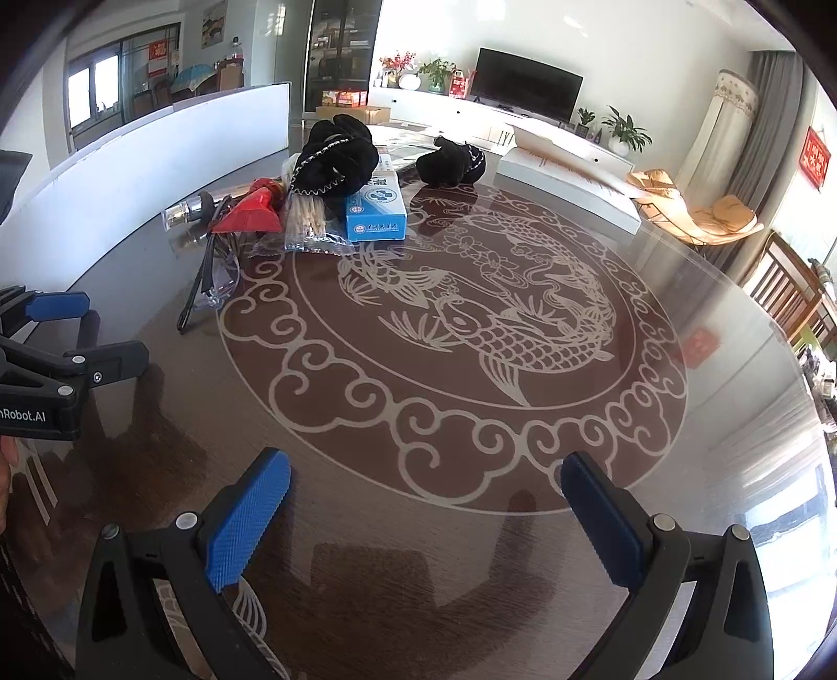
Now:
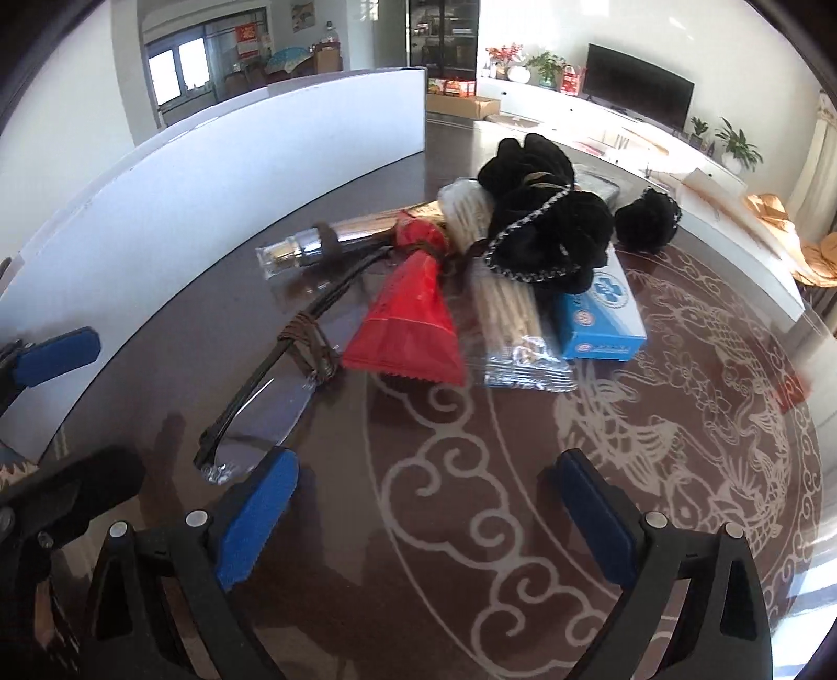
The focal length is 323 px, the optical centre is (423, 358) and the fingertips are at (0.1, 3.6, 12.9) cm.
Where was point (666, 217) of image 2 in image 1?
[456, 157]
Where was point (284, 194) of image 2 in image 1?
[180, 183]
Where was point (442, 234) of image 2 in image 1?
[277, 185]
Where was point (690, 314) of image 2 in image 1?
[483, 218]
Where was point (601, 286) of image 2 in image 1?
[377, 194]
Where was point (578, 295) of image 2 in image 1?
[352, 196]
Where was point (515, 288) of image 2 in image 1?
[310, 199]
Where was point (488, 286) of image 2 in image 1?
[294, 201]
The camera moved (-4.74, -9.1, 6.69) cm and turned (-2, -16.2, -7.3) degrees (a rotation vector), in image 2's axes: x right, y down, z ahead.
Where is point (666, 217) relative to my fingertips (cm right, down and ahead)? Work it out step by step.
Match in image 1: (456, 157)
Lens distortion: large, but it mostly cancels out here
With the camera's turn undone = (456, 157) rotated by (2, 16.2, 7.3) degrees = (586, 135)
Disparity in y = 135 - 217 = -82 px
Pixels from centre = 135 - 358 = -223 px
Depth = (focal length * move down - pixels from centre * move ahead) / disparity = (323 * (-9.1) - (-223) * 6.69) / (-82) = (-2939.3 - (-1491.87)) / (-82) = -1447.43 / (-82) = 17.7 cm
Right of the camera ≈ 18.6 cm
Down from the camera ≈ -10.8 cm
Offset = (right, down, depth) - fingertips = (18.6, -10.8, 17.7) - (0.1, 3.6, 12.9) = (18.5, -14.4, 4.8) cm
Between the fingers? no
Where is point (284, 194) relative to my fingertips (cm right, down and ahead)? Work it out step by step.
Match in image 1: (180, 183)
Lens distortion: too large to triangulate
Depth ≈ 21.1 cm
Right of the camera ≈ -10.9 cm
Down from the camera ≈ -12.8 cm
Offset = (right, down, depth) - fingertips = (-10.9, -12.8, 21.1) - (0.1, 3.6, 12.9) = (-11.0, -16.4, 8.2) cm
Between the fingers? no
